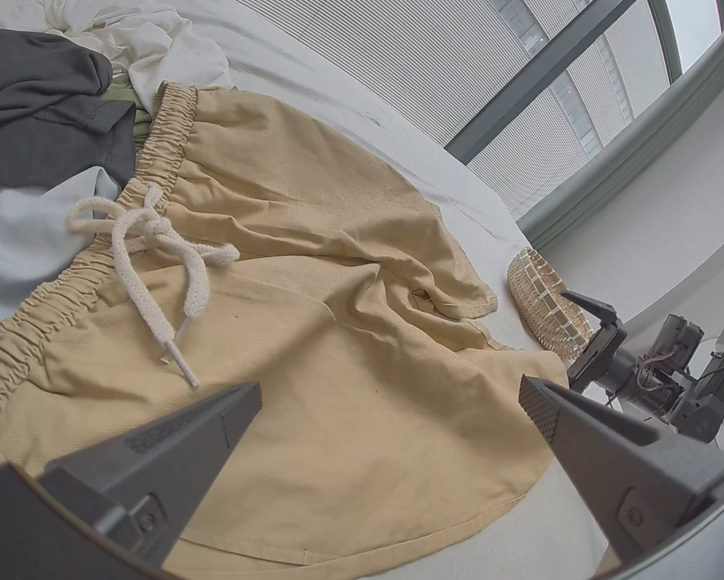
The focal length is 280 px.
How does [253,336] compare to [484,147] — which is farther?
[484,147]

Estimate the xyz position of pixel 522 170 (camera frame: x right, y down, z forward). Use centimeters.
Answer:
(92.9, -66.9, 134.8)

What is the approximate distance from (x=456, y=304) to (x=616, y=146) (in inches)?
70.35

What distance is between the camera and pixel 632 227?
1.29m

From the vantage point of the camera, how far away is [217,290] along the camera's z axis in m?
0.13

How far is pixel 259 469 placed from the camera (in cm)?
13.5

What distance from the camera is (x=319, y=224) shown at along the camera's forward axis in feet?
0.70

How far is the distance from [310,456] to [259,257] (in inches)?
5.00

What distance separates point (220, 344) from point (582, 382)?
0.46 meters

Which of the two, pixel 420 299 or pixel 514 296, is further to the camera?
pixel 514 296

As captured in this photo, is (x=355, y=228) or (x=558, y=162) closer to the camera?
(x=355, y=228)

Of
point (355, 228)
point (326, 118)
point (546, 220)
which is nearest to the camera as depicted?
point (355, 228)

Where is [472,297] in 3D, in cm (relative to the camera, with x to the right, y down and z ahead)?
(15.6, 1.3, 37.6)

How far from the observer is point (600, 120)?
1078mm

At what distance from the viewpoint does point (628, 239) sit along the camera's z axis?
131.9 centimetres

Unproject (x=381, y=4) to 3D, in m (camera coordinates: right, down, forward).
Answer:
(0.055, -1.083, 0.721)

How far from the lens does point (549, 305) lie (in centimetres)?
41.3

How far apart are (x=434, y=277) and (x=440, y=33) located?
3.896 feet

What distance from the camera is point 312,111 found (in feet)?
1.33

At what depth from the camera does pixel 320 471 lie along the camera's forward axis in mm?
153

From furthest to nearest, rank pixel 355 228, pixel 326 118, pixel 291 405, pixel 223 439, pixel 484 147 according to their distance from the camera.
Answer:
pixel 484 147 → pixel 326 118 → pixel 355 228 → pixel 291 405 → pixel 223 439

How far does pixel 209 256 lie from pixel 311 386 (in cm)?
10.4

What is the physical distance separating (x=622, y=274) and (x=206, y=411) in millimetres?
2149
